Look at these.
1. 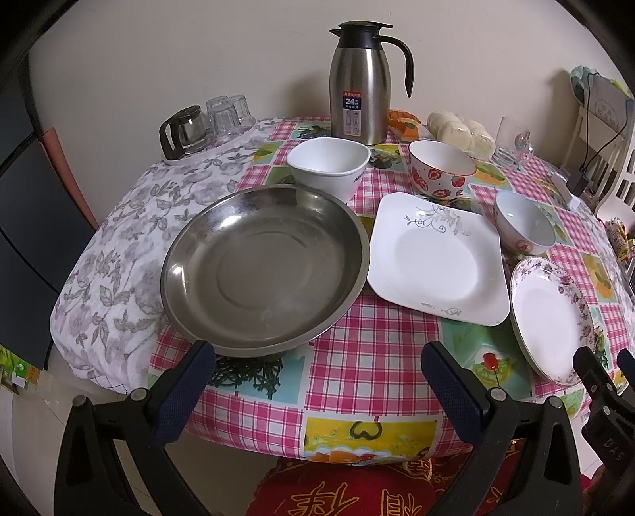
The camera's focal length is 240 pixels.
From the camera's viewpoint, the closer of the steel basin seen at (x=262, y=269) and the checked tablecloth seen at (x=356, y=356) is the checked tablecloth.
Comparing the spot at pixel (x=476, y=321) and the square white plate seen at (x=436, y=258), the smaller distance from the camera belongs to the spot at pixel (x=476, y=321).
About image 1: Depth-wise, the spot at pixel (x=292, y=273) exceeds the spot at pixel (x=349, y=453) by 103 millimetres.
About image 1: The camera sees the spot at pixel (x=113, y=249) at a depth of 321 millimetres.
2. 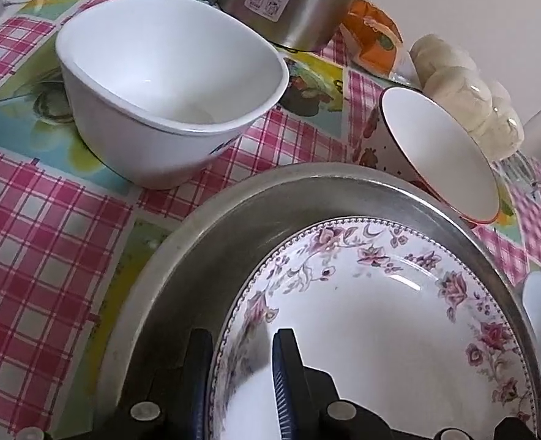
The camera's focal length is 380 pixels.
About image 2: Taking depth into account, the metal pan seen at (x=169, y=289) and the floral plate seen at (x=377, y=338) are 105 millimetres apart.
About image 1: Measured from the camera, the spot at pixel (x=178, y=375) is 73 millimetres away.
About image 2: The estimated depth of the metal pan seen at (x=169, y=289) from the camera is 105 millimetres.
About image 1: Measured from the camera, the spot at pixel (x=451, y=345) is 207 millimetres away.
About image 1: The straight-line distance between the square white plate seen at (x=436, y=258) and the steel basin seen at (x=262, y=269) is 203 millimetres.
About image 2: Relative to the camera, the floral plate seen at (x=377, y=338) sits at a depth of 164 millimetres.
